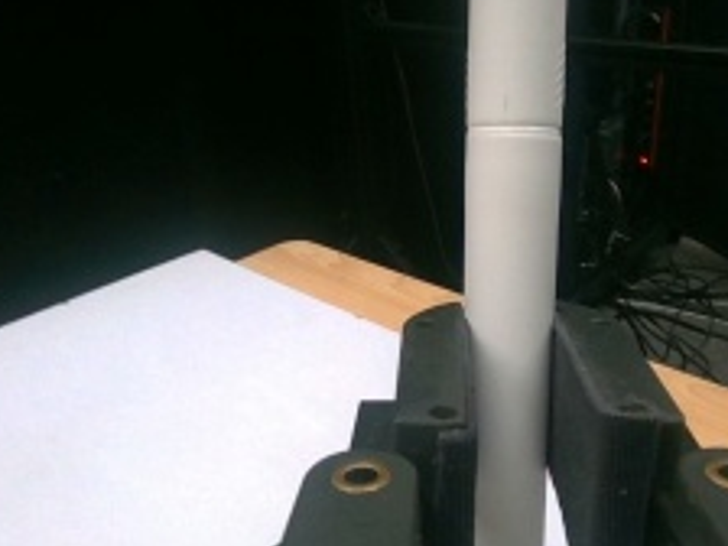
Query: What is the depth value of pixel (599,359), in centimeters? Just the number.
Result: 8.3
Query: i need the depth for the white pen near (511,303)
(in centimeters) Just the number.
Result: 9.1
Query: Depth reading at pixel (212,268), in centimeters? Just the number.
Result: 62.2
